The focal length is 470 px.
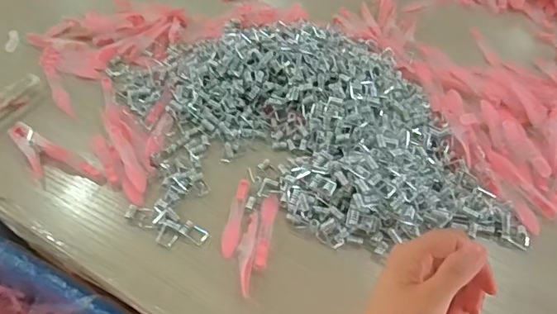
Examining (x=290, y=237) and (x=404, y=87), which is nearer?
(x=290, y=237)

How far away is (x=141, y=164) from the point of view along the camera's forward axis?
446mm

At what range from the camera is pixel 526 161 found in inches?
17.53

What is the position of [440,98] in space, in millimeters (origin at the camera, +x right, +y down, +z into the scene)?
(172, -62, 500)

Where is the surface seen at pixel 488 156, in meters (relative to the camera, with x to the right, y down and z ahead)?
(0.201, 0.000, 0.449)

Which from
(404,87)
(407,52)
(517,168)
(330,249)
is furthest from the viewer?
(407,52)

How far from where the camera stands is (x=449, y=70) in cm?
53.6

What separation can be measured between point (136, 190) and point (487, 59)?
1.397 ft

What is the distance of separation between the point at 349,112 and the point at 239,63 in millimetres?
131

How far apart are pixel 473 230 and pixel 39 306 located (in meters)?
0.826

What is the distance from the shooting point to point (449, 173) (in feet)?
1.420

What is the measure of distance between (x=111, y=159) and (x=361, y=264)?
25.2 centimetres

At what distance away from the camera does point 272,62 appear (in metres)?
0.499

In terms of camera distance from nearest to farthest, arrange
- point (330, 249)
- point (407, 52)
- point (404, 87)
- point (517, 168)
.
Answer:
point (330, 249), point (517, 168), point (404, 87), point (407, 52)

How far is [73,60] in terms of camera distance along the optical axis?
0.559 metres

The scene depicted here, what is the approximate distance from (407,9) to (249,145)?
31.7cm

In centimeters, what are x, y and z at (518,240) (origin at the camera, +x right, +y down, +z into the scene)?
(20.2, 7.1, 39.6)

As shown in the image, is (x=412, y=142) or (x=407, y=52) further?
(x=407, y=52)

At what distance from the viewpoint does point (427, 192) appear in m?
0.406

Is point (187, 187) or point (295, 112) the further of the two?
point (295, 112)

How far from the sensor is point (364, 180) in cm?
40.0

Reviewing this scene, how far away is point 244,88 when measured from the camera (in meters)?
0.493

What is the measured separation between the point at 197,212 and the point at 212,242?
0.109 feet
